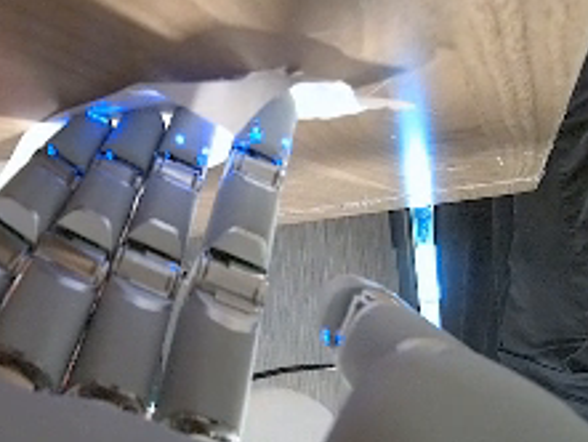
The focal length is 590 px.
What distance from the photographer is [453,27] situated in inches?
6.06

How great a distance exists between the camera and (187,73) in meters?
0.142

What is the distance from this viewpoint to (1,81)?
126mm

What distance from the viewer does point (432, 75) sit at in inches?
7.53

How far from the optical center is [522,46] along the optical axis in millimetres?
180

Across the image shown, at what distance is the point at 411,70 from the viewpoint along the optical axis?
0.601ft
